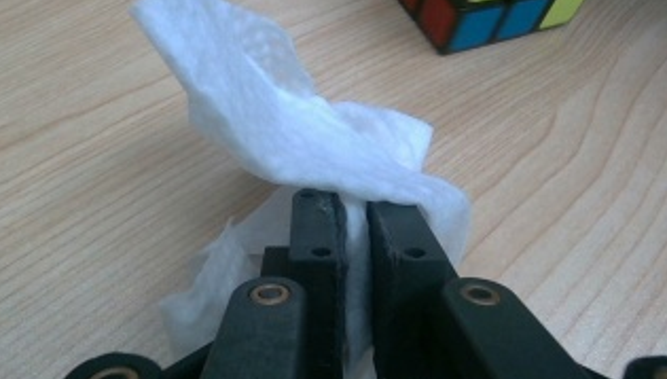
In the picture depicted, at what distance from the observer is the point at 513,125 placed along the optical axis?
147 mm

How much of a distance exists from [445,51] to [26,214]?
0.437ft

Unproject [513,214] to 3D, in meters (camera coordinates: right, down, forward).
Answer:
(0.049, 0.007, 0.129)

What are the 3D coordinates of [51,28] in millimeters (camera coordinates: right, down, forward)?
(-90, -51, 142)

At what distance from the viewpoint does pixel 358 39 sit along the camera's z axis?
15.8 cm

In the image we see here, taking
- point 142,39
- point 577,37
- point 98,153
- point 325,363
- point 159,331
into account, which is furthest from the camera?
point 577,37

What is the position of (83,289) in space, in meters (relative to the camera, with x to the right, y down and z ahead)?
(-0.058, 0.023, 0.102)

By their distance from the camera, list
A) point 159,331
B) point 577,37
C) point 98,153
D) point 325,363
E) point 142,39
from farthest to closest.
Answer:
point 577,37, point 142,39, point 98,153, point 159,331, point 325,363

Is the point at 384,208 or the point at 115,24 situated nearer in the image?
the point at 384,208

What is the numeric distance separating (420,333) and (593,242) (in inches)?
3.19

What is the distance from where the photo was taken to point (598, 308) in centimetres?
11.8

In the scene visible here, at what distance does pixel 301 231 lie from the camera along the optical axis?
72 millimetres

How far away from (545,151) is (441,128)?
3.2 centimetres

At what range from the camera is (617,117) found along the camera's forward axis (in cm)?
15.4

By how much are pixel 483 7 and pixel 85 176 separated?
12.5cm

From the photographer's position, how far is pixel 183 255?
4.31 inches

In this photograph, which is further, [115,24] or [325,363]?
[115,24]

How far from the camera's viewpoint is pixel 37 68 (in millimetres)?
133

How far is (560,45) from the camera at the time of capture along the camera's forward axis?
17.0 centimetres

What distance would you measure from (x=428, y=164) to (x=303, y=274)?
76 millimetres

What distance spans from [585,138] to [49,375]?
0.159 meters

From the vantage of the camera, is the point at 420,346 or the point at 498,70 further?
the point at 498,70

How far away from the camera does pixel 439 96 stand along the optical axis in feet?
0.488
